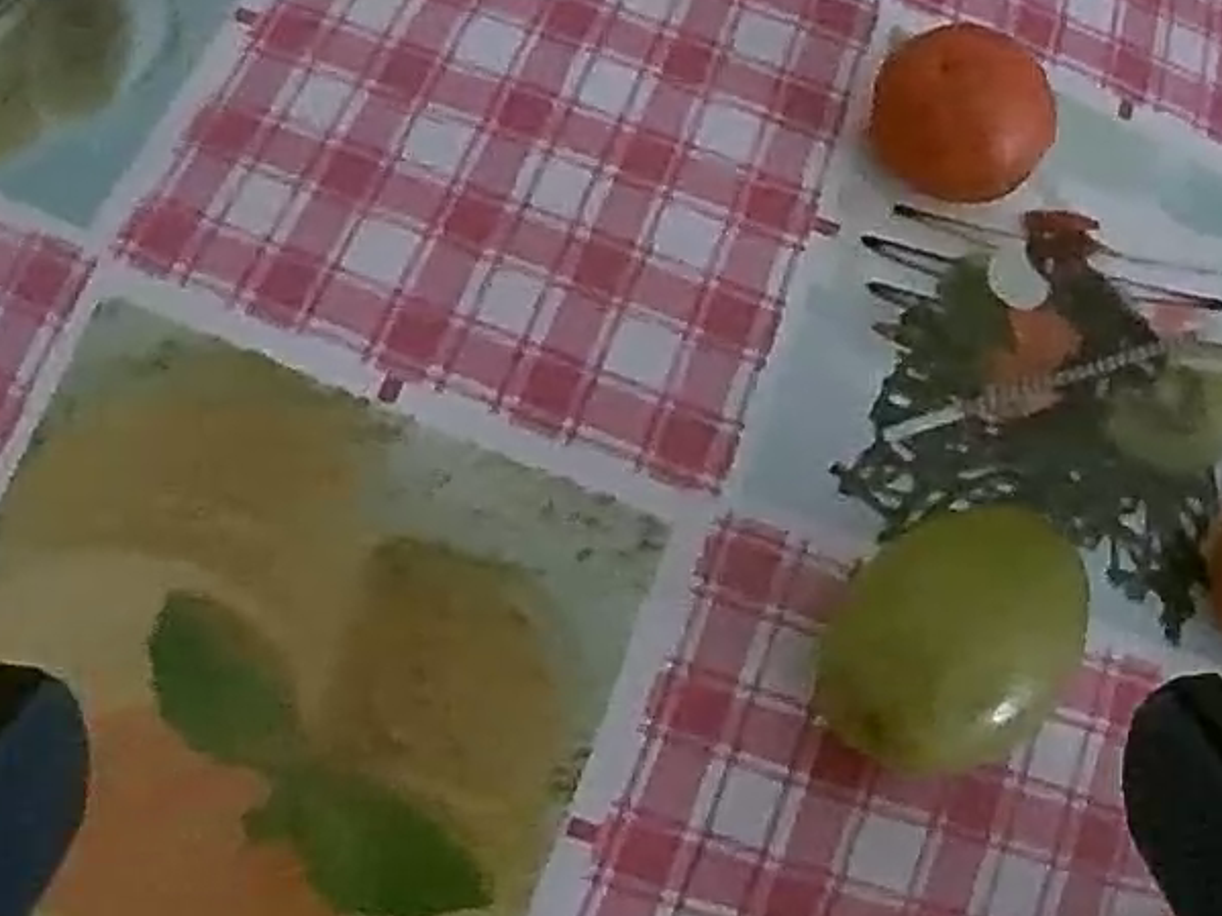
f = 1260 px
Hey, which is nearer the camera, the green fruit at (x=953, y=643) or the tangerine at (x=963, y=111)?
the green fruit
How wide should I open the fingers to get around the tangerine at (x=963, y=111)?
0.036 meters
